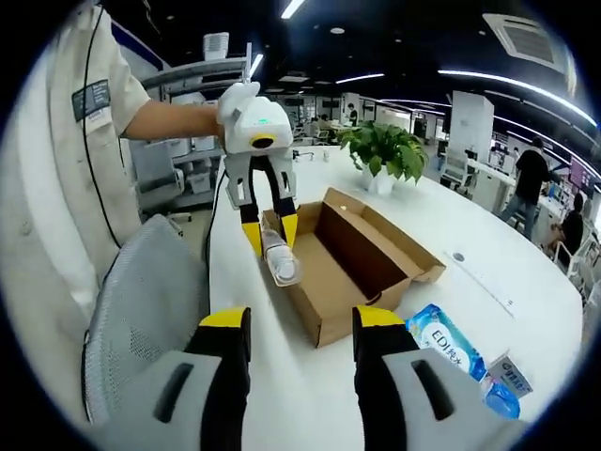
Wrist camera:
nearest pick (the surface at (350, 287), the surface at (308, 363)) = surface at (308, 363)
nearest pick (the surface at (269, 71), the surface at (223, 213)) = surface at (223, 213)
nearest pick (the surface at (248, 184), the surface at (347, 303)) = surface at (248, 184)
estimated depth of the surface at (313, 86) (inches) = 217
